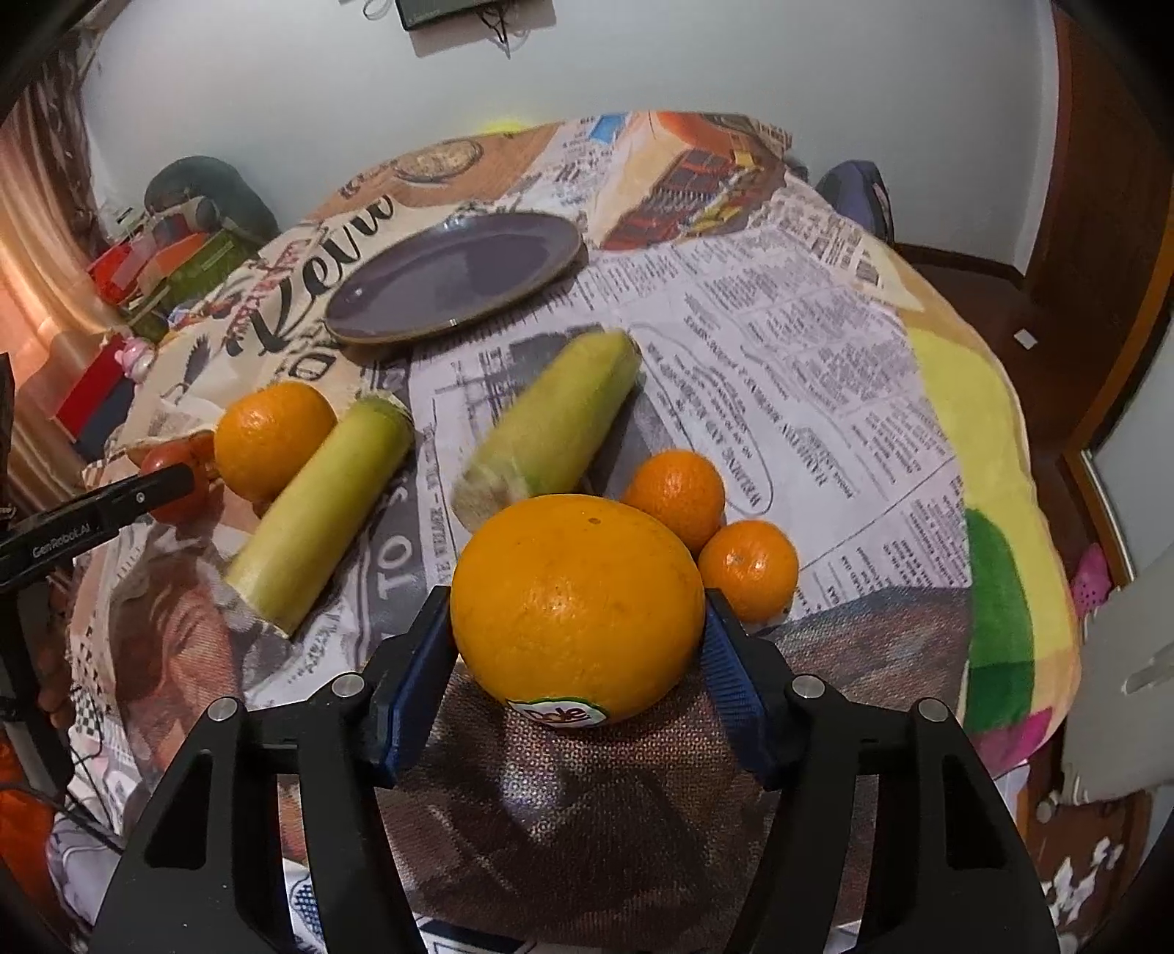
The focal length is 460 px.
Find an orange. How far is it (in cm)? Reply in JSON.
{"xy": [577, 604], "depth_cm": 8.9}
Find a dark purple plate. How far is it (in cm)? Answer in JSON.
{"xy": [470, 266], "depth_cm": 30.8}
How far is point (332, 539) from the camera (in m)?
0.15
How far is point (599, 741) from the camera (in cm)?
10.9
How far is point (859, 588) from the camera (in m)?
0.14
